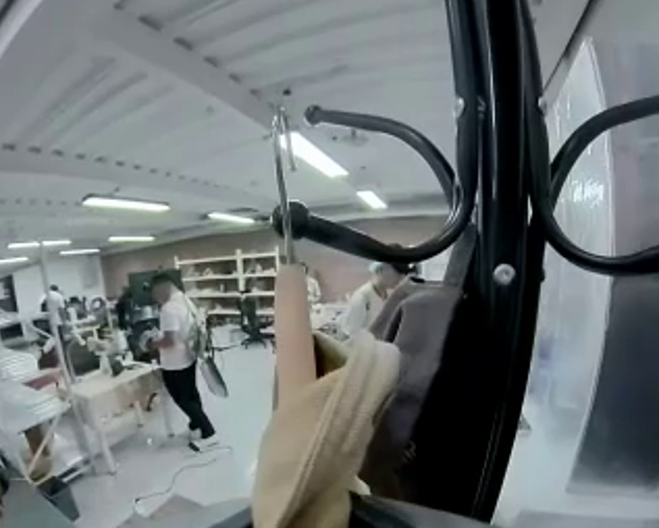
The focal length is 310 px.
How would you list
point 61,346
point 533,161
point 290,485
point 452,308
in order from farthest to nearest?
1. point 61,346
2. point 452,308
3. point 533,161
4. point 290,485

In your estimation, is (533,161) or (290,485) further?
(533,161)

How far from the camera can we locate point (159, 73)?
1.51 meters

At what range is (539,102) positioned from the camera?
16.0cm

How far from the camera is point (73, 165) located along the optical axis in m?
2.67

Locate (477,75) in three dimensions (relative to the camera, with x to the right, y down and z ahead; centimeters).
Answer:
(8.7, -11.6, 17.5)

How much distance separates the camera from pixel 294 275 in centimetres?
11.8

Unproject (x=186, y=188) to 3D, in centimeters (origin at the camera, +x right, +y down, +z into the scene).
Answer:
(-191.8, -108.2, 409.9)

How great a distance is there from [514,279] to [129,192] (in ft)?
14.46

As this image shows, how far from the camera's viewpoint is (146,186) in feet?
11.75

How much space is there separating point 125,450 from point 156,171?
10.431 feet

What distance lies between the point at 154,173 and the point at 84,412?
2889 mm

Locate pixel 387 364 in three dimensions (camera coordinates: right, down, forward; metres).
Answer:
(0.018, 0.030, 0.092)

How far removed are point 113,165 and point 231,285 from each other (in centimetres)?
256.4

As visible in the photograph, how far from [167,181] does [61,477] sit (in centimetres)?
351.1

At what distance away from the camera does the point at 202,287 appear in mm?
5007

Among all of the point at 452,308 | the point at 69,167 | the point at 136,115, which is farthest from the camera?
the point at 69,167

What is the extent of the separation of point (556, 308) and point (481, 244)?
1.908 ft

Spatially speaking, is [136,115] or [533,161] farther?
[136,115]

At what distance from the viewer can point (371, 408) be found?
0.271 feet

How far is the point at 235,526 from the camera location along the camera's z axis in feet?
0.20

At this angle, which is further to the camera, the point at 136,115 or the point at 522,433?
the point at 136,115

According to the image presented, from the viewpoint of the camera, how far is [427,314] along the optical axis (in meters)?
0.21
